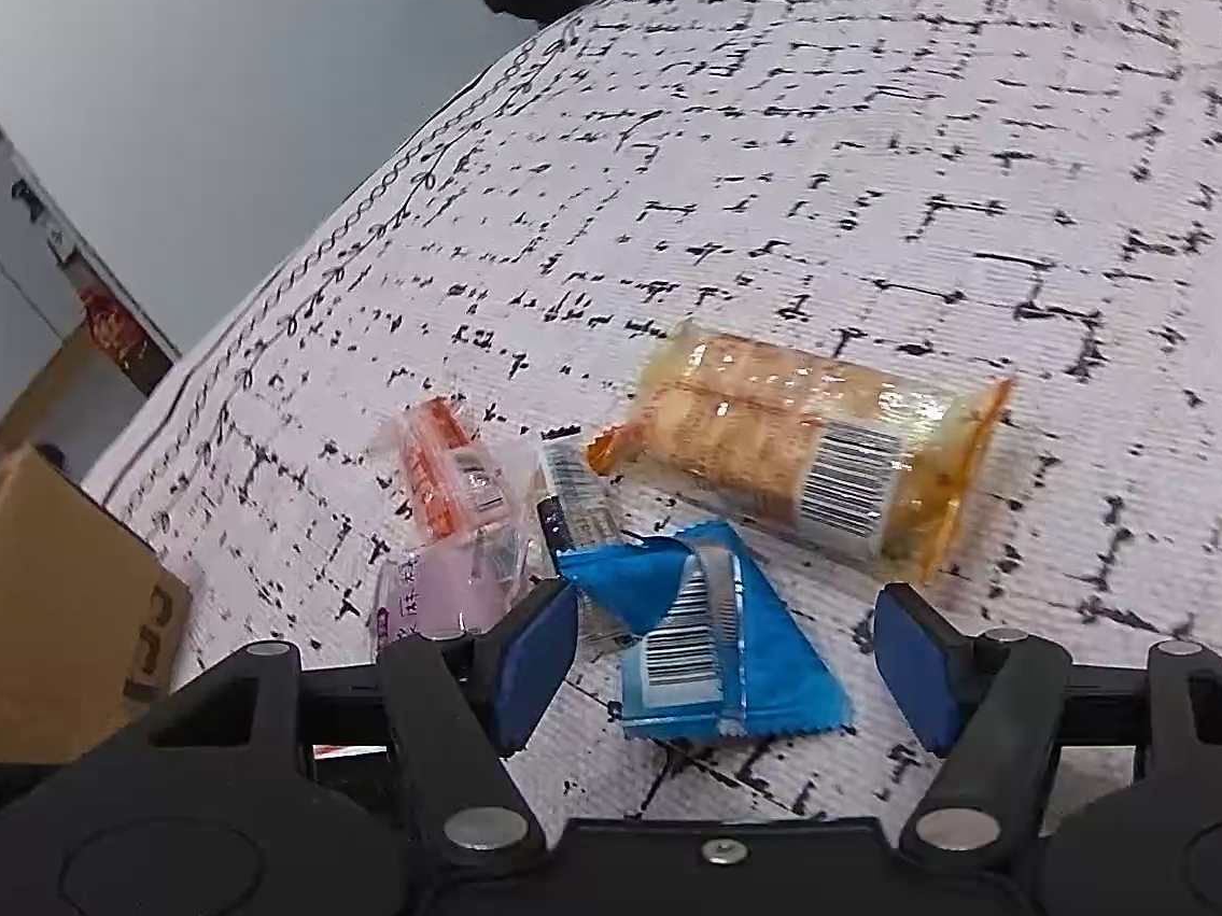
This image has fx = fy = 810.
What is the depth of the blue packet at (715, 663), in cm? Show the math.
True size: about 3.9 cm
Opposite edges: (664, 536), (744, 735)
Apparent size = sqrt((744 - 664)^2 + (735 - 536)^2) = 214 px
Depth = focal length * true size / apparent size = 810 * 3.9 / 214 = 14.8 cm
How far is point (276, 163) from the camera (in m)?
1.128
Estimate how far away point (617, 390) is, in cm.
23.1
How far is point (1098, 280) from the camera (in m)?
0.192
